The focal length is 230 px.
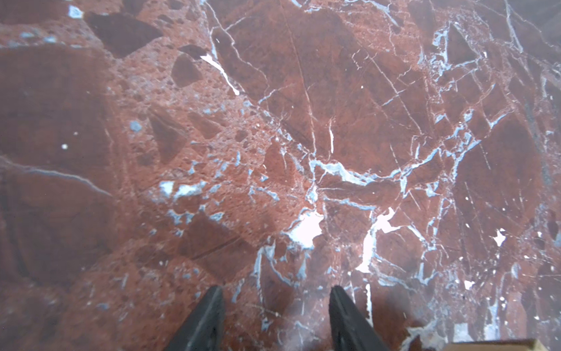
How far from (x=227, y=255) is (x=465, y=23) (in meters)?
0.295

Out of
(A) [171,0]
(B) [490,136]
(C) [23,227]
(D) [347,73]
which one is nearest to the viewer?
(C) [23,227]

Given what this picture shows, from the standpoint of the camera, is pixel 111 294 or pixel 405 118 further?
pixel 405 118

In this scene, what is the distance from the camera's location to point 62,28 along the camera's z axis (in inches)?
3.90

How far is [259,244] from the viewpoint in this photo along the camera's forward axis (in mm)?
110

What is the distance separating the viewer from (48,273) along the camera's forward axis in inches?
3.21

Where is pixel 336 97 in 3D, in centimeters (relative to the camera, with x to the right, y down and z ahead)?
(3.6, -4.7, 14.7)

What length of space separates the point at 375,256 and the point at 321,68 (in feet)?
0.371

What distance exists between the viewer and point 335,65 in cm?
15.2

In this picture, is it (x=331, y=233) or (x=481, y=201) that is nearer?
(x=331, y=233)

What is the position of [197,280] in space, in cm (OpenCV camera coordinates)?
(-3.6, 4.2, 9.8)

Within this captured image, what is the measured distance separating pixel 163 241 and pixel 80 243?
1.16 inches

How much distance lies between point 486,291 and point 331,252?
12.0 centimetres

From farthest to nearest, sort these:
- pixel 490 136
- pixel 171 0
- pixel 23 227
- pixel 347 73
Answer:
pixel 490 136 > pixel 347 73 > pixel 171 0 > pixel 23 227

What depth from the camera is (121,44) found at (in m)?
0.107

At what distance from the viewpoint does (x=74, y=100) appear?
0.095m

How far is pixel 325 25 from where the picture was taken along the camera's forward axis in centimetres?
15.7

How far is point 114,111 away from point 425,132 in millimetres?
194

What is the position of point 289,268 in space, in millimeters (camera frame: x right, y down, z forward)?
(4, 43, 113)

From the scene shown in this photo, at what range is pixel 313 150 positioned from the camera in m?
0.132

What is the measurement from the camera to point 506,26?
9.94 inches

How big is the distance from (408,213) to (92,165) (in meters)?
0.171

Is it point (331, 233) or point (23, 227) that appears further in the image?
point (331, 233)
